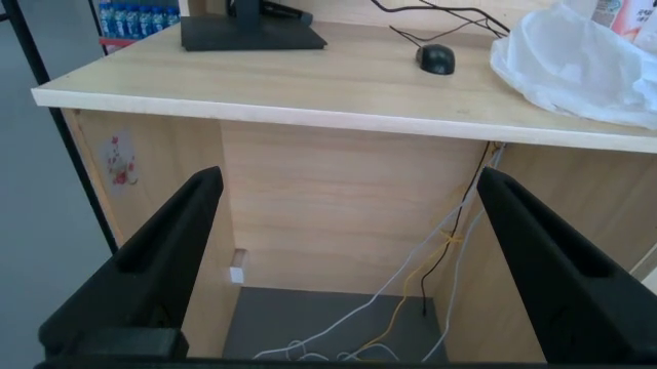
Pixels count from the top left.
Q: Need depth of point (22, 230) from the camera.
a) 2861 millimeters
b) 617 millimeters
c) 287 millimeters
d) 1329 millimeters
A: d
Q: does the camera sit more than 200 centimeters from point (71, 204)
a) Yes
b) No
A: b
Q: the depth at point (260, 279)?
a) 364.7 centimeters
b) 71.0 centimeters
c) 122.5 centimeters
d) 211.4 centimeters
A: c
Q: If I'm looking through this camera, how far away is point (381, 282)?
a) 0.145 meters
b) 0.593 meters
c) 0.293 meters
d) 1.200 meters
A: d
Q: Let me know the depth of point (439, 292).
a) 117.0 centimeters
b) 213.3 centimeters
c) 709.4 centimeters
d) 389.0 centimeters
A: a
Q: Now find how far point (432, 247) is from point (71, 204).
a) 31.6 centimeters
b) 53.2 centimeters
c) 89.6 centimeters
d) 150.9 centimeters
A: d
